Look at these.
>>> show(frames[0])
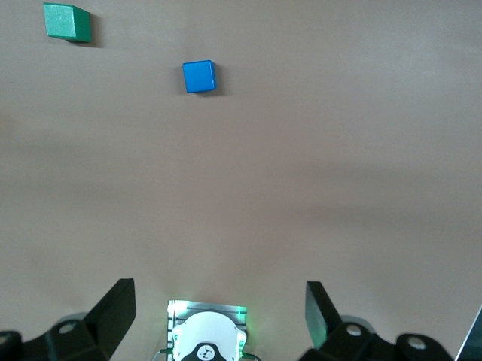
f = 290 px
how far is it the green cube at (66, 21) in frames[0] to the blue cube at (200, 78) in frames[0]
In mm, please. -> About 234 millimeters.
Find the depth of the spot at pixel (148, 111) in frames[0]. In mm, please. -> Approximately 572 millimeters.
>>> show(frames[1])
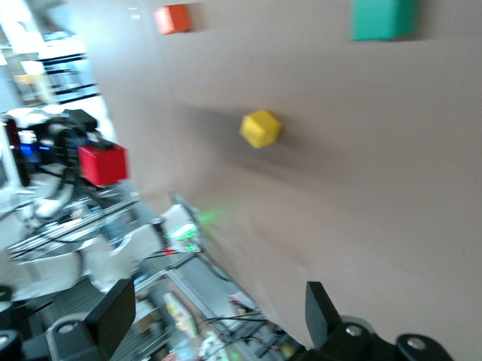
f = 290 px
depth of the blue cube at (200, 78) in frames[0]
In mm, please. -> Around 510 millimeters.
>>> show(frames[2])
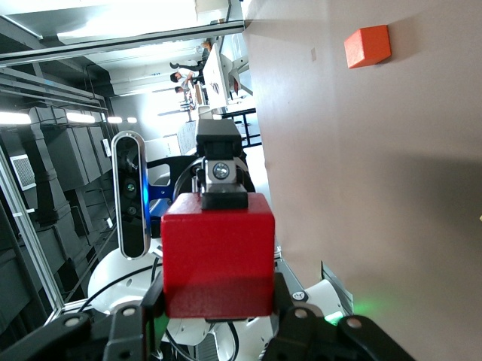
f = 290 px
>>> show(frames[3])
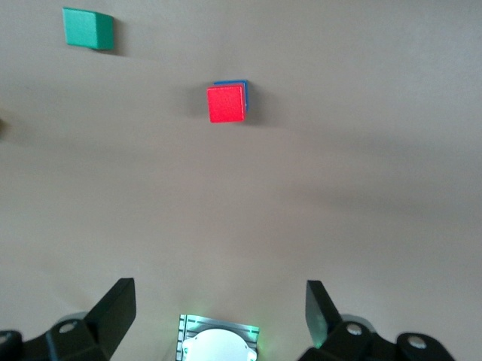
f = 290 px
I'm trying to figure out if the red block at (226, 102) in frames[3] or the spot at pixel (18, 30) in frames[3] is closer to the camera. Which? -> The red block at (226, 102) in frames[3] is the nearer one.
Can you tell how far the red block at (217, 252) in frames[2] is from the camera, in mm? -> 129 millimeters, roughly.
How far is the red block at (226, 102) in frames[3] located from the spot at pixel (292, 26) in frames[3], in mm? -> Straight line: 170 millimeters.
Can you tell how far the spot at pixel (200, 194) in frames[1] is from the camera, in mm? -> Somewhere near 993 millimeters.
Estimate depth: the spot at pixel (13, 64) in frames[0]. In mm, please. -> Depth: 545 millimeters.
